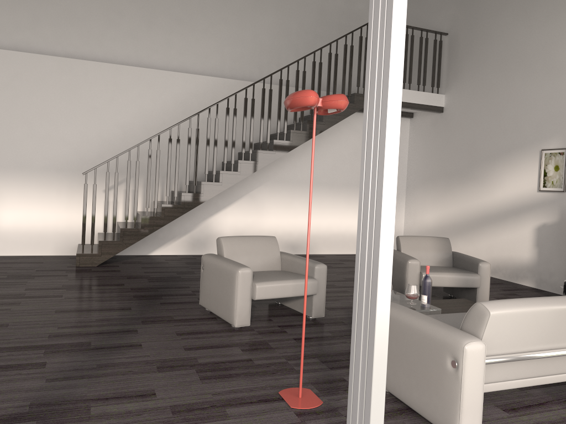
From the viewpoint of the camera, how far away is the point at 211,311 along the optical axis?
15.0 feet

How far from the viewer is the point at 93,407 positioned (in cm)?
266

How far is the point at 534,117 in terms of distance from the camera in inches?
273

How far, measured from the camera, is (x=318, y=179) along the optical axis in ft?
29.5

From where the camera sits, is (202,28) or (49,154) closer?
(49,154)

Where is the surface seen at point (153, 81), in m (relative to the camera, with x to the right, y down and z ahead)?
(-2.08, -1.79, 7.87)

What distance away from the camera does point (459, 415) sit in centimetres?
241

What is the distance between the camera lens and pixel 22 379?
2.97m

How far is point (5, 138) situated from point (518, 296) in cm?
738

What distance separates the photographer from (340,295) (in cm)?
572

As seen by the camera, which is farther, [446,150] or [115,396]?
[446,150]

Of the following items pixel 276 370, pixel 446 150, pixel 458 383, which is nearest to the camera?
pixel 458 383

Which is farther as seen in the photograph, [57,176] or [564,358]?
[57,176]

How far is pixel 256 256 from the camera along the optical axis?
4897mm

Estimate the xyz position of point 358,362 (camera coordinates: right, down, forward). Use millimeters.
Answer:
(267, 600, 1734)

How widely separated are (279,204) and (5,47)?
17.1 ft

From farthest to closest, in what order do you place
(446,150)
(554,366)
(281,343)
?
(446,150) → (281,343) → (554,366)

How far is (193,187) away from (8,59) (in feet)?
10.6

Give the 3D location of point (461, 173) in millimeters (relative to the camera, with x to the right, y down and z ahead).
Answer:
(3004, -328, 8253)

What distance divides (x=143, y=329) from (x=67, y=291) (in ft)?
5.29

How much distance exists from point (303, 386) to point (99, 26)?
755 cm

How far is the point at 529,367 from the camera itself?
2.71 m

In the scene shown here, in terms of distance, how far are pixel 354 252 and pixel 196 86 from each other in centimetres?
420
